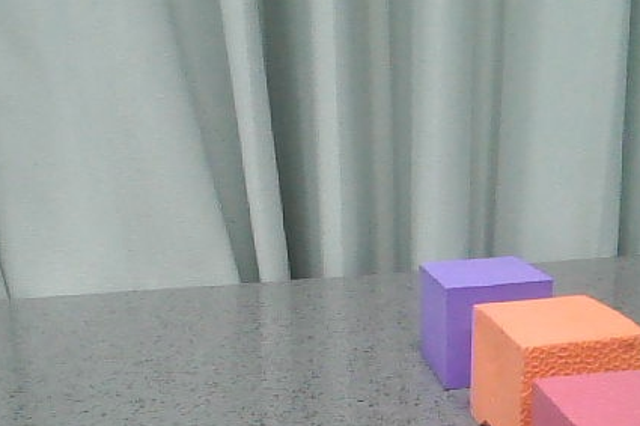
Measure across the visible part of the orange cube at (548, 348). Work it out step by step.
Real size ≈ 8.3 cm
Edge pixels: (473, 413), (602, 302)
Size in pixels = sqrt((602 - 473)^2 + (413 - 302)^2) = 170 px
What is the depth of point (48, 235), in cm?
63.8
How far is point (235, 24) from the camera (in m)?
0.599
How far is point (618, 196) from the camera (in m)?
0.680
